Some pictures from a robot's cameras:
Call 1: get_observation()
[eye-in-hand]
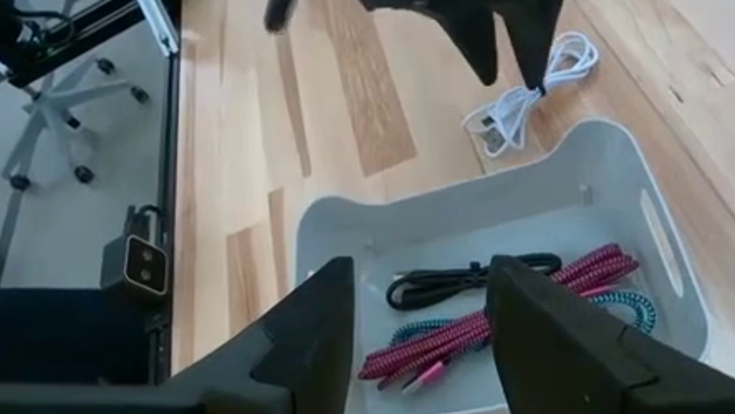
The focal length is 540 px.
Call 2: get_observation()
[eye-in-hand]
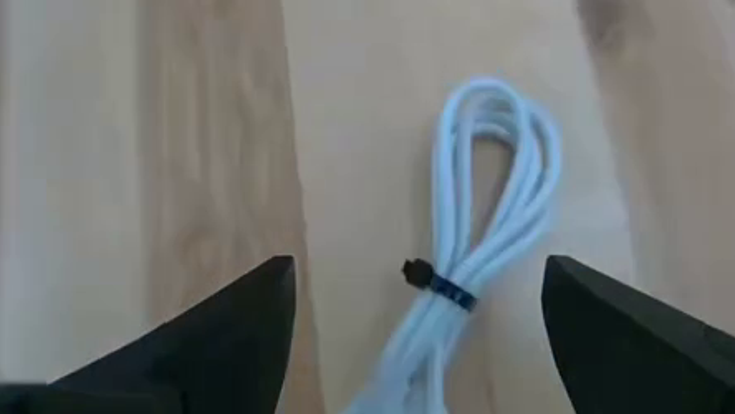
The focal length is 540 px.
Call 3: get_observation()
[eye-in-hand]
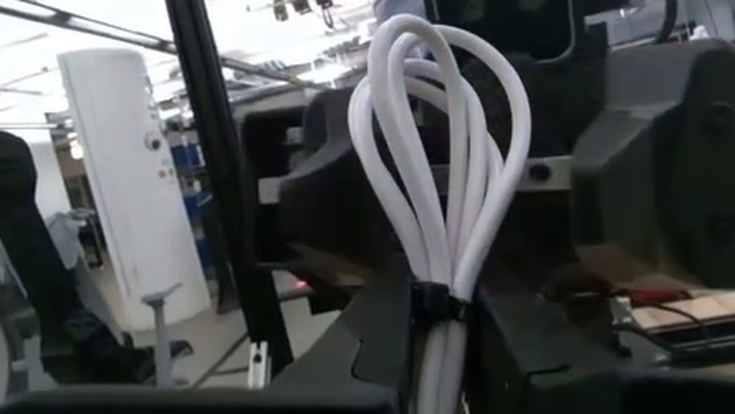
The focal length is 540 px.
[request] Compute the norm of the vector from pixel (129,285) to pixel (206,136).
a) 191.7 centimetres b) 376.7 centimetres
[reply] b)
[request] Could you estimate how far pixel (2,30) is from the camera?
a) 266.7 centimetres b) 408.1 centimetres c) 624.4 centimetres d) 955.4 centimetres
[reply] b)
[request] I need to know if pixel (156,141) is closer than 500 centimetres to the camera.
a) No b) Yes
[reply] b)
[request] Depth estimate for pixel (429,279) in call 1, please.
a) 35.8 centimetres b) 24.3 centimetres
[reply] a)
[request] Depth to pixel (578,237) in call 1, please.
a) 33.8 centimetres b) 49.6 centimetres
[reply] a)
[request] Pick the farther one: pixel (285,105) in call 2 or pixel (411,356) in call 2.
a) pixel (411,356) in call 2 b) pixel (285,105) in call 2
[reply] b)
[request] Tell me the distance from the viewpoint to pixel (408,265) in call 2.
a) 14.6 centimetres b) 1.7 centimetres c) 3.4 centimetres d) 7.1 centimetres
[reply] a)
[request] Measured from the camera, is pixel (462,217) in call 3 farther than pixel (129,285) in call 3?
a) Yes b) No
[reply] b)
